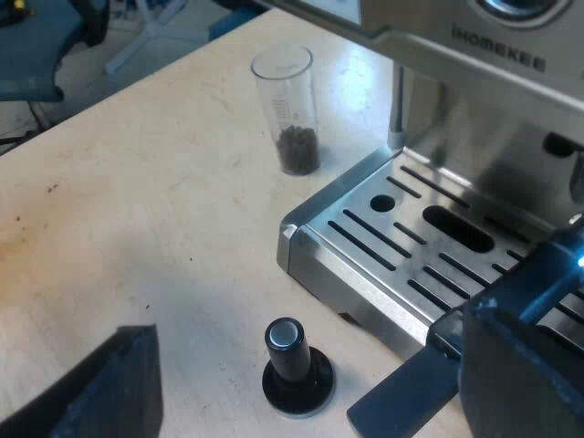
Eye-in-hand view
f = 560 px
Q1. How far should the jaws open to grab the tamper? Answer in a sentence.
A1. My estimate is 46 millimetres.

